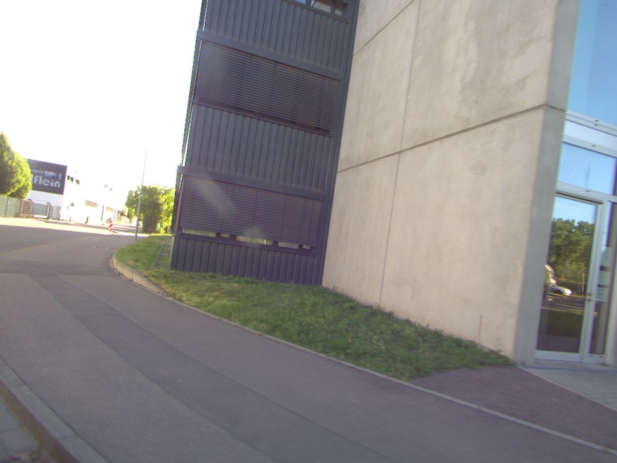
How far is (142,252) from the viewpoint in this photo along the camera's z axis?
13897mm

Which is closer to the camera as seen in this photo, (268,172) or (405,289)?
(405,289)

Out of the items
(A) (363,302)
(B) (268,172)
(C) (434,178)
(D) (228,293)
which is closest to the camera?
(C) (434,178)

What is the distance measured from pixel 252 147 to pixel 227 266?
10.9 feet

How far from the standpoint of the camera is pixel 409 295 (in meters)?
7.54

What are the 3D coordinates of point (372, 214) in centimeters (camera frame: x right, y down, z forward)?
(156, -40, 936)

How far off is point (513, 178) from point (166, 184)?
67541 mm

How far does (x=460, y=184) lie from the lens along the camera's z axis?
21.9 feet

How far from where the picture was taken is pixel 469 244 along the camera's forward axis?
6.28 meters

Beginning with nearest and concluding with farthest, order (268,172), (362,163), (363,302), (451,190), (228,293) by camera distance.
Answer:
1. (451,190)
2. (228,293)
3. (363,302)
4. (362,163)
5. (268,172)

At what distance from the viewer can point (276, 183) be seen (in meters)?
11.2

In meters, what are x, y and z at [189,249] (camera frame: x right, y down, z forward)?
(-3.27, 0.46, 10.36)

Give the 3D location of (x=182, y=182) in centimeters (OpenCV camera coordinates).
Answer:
(-387, -145, 1163)

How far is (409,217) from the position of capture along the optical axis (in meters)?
7.93

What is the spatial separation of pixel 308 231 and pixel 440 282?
17.5ft

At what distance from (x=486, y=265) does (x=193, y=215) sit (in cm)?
740

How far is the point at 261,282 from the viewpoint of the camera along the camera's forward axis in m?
10.2

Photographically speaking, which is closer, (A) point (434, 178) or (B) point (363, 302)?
(A) point (434, 178)

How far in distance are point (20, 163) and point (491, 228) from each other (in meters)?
46.1

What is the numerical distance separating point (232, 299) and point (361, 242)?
12.2 ft

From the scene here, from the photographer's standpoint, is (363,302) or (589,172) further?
(363,302)

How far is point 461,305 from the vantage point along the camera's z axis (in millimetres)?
6224

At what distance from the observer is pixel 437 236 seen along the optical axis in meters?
7.03
